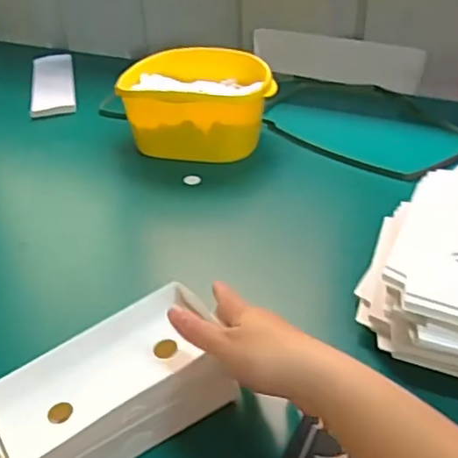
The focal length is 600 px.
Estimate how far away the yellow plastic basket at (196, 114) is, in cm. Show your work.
Edge pixels: (114, 90), (277, 90)
Real size ~ 23.7 cm
Size in pixels = 277 - 114 = 163 px
Distance = focal length * real size / size in pixels = 600 * 23.7 / 163 = 87.2 cm
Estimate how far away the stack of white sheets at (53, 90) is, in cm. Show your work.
Edge pixels: (53, 54), (53, 116)
Real size ~ 11.7 cm
Size in pixels = 116 - 54 = 62 px
Distance = focal length * real size / size in pixels = 600 * 11.7 / 62 = 113.2 cm
